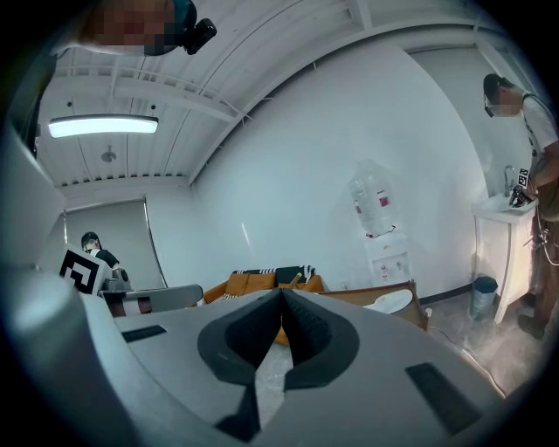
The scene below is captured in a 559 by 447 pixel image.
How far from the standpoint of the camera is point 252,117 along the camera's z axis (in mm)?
1518

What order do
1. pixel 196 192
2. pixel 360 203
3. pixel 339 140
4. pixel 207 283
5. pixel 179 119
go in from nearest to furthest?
pixel 360 203
pixel 339 140
pixel 179 119
pixel 207 283
pixel 196 192

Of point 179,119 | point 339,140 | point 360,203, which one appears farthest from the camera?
point 179,119

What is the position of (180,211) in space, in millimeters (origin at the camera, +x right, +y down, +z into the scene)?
(-2154, -277, 2358)

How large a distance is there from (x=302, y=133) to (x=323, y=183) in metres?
0.596

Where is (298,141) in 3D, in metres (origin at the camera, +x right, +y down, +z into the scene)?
(0.167, -0.875, 1.244)

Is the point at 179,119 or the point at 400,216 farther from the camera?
the point at 179,119

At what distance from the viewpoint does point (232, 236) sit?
2.066 meters

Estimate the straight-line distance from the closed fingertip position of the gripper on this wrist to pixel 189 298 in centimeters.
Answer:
14.3

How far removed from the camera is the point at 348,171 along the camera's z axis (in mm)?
1041

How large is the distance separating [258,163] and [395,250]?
65.71 inches

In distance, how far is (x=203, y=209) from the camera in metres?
2.527

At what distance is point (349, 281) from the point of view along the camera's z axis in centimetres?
117.0

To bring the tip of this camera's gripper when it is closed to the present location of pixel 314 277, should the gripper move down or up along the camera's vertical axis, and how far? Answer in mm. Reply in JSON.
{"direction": "down", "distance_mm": 503}

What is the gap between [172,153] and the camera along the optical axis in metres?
1.729

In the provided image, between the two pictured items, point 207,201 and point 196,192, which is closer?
point 207,201

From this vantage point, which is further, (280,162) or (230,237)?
(230,237)

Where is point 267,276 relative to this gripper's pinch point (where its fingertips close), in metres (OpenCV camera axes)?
(-0.179, 0.601, 1.487)

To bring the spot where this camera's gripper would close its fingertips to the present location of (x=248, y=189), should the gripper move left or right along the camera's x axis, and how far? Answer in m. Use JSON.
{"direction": "left", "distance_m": 0.456}

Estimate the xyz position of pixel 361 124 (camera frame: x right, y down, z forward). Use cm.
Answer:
(69.5, -88.8, 88.7)

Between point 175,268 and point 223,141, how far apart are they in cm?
245.2

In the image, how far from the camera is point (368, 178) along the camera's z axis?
0.775 metres

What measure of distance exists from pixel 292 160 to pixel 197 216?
2449mm

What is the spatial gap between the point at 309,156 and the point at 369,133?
0.599 m

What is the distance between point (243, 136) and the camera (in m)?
1.659

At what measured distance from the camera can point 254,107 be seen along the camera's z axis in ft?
4.829

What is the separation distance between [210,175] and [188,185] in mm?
900
